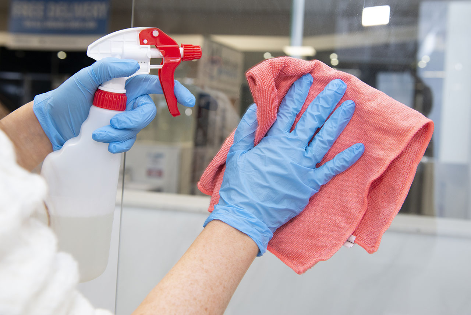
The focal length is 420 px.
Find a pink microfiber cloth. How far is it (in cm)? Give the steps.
Position in the image: (350, 187)
Edges: (318, 61), (352, 240)
Apparent span = √((352 − 318)² + (240 − 61)²) = 182 px
Real span ≈ 19.9 cm
Depth = focal length × real span ÷ apparent span = 420 × 19.9 ÷ 182 = 45.9 cm
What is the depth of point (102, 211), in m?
0.47
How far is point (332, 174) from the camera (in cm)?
46.1
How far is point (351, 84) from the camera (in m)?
0.46
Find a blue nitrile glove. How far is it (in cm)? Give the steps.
Position in the image: (283, 162)
Edges: (232, 225), (344, 82)
Apparent span = √((344 − 232)² + (225 − 82)²) = 182 px
Real span ≈ 19.7 cm
Depth = focal length × real span ÷ apparent span = 420 × 19.7 ÷ 182 = 45.5 cm
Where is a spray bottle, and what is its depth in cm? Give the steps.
Position in the image: (94, 159)
Edges: (65, 250), (148, 29)
Apparent span = √((148 − 65)² + (250 − 29)²) = 236 px
Real span ≈ 25.2 cm
Depth = focal length × real span ÷ apparent span = 420 × 25.2 ÷ 236 = 44.8 cm
